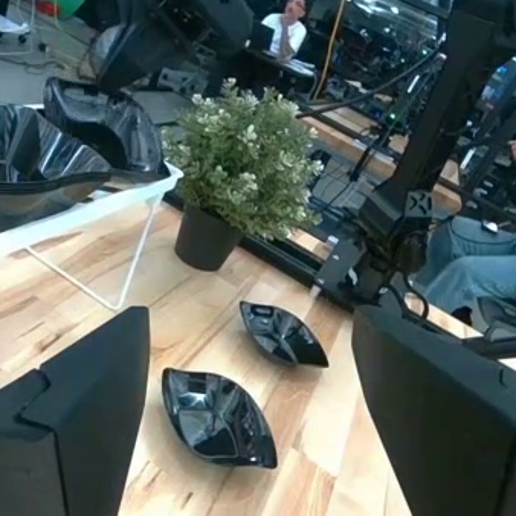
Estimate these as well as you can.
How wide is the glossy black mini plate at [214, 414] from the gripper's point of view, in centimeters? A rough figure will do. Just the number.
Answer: 8
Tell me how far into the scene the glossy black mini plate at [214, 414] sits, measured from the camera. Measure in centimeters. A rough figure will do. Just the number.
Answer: 39
